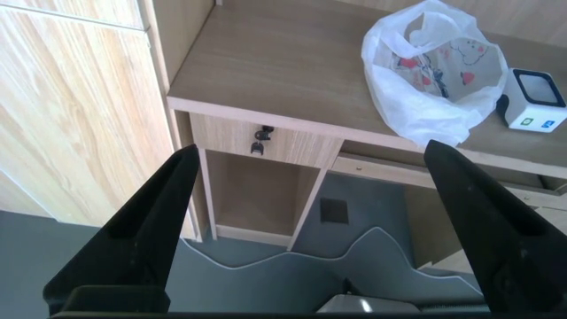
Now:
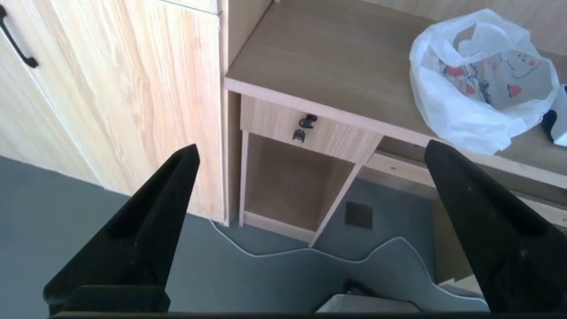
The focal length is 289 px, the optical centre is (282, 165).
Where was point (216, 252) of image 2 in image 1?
[192, 270]
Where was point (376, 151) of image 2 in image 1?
[339, 155]
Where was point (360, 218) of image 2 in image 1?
[335, 214]
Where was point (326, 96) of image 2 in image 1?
[280, 104]
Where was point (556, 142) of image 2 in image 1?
[511, 126]
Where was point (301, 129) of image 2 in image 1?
[258, 142]
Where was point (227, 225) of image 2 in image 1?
[200, 241]
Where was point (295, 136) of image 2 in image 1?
[253, 149]
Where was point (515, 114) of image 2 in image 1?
[470, 106]
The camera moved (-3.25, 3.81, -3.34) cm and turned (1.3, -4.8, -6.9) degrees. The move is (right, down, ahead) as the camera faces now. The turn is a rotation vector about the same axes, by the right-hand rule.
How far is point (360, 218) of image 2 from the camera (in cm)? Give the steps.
Match in image 1: (335, 214)
Lens distortion: small
Without the rotation = (335, 214) rotated by (-1.3, 4.8, 6.9) degrees = (354, 229)
Disparity in y = 229 - 218 = 11 px
Pixels from centre = 229 - 165 = 64 px
Depth = (focal length × move down - pixels from centre × move ahead) / disparity = (289 × 3.81 - 64 × (-3.34)) / 11 = (1101.09 - (-213.76)) / 11 = 1314.85 / 11 = 119.5 cm
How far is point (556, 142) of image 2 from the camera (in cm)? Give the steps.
Match in image 1: (511, 126)
Lens distortion: small
Without the rotation = (511, 126) rotated by (-1.3, 4.8, 6.9) degrees = (556, 161)
Disparity in y = 161 - 142 = 19 px
Pixels from centre = 161 - 165 = -4 px
Depth = (focal length × move down - pixels from centre × move ahead) / disparity = (289 × 3.81 - (-4) × (-3.34)) / 19 = (1101.09 - 13.36) / 19 = 1087.73 / 19 = 57.2 cm
